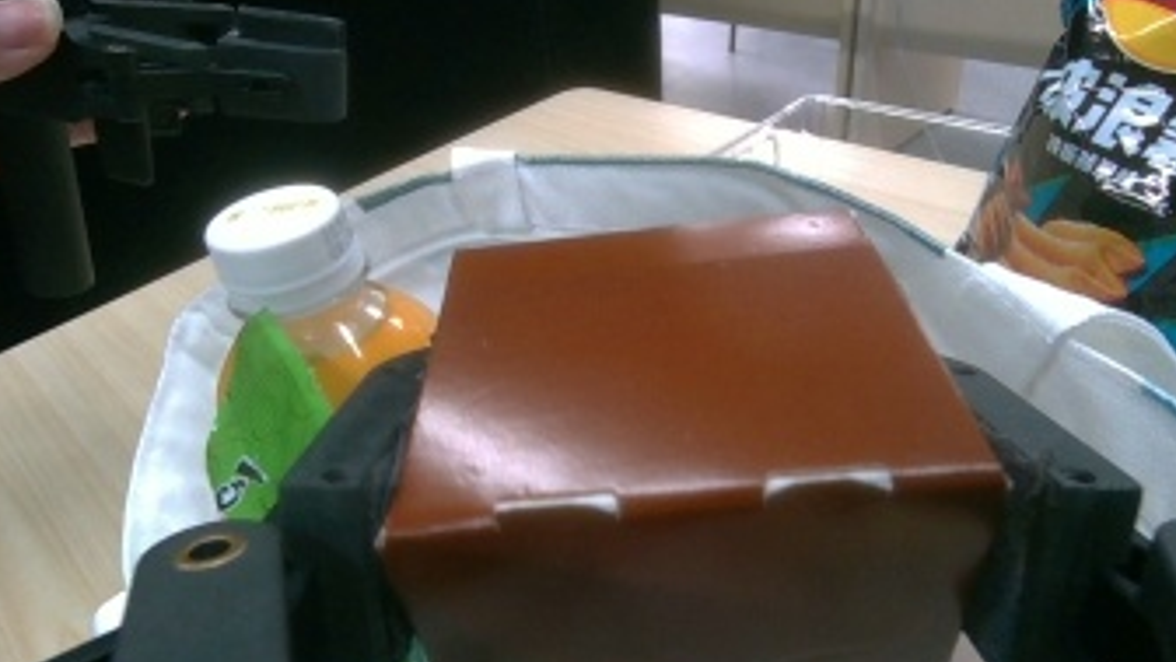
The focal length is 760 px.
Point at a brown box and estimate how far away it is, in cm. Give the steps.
Pixel: (694, 513)
Edge pixels: (400, 490), (1002, 490)
Size in the image = 1002 − 400 = 602 px
True size ≈ 5.5 cm
Distance = focal length × true size / size in the image = 760 × 5.5 / 602 = 6.9 cm
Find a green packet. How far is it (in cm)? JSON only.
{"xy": [267, 394], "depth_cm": 15.0}
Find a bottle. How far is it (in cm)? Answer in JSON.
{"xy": [285, 250], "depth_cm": 15.7}
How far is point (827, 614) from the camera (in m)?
0.08
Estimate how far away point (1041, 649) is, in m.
0.07
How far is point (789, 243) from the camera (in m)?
0.10
